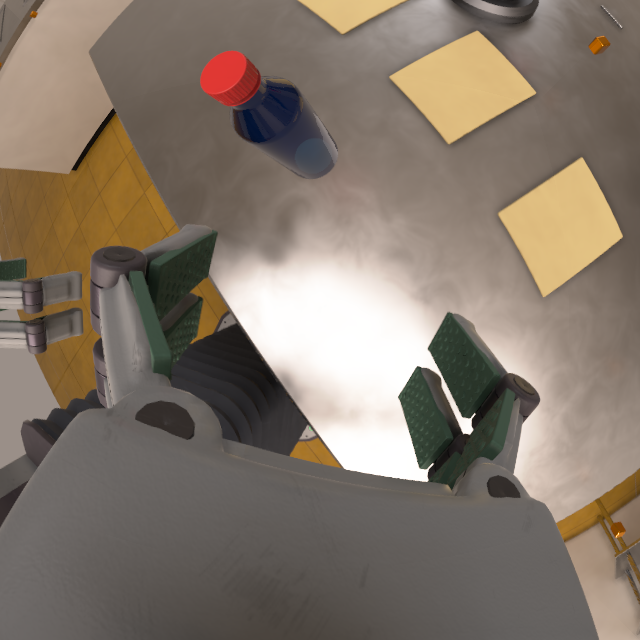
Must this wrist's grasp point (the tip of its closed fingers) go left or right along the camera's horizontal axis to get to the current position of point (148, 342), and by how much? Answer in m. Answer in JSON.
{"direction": "left", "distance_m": 0.029}

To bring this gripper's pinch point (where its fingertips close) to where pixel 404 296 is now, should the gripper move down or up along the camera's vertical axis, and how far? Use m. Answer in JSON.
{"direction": "up", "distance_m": 0.033}

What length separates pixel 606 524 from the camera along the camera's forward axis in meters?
1.062

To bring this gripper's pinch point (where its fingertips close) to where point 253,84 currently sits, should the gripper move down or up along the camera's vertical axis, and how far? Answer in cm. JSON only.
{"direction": "up", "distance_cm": 16.1}

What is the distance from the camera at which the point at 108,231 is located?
1.531m

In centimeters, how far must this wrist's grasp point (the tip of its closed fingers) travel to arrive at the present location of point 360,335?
27.5

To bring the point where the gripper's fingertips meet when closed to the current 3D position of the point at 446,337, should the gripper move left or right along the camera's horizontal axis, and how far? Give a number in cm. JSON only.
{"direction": "right", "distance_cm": 5.3}

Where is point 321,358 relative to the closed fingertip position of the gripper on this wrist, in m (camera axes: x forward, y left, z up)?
(0.289, -0.003, -0.047)

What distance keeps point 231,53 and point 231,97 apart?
0.108 feet

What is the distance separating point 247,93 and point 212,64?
3.4cm

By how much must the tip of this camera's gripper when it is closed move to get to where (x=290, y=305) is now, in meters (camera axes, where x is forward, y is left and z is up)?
(0.285, 0.038, 0.023)

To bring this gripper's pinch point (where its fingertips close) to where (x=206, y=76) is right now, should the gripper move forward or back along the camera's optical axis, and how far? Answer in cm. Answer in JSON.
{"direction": "forward", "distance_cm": 2.9}

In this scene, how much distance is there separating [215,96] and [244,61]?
30 millimetres

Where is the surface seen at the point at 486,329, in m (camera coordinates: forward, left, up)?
(0.356, -0.206, -0.012)

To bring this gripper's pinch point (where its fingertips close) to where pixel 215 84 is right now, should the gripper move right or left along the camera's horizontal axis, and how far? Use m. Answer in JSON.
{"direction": "left", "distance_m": 0.067}

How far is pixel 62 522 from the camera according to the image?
0.018 meters

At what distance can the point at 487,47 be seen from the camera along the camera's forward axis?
26.5 centimetres

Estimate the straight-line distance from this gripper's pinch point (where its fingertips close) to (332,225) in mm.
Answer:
277

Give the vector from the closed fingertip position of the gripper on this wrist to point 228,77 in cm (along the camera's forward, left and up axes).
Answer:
(2.6, 5.8, 15.9)

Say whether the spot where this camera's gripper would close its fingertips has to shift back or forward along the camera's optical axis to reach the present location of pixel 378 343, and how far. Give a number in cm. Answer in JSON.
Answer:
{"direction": "forward", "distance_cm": 26.6}
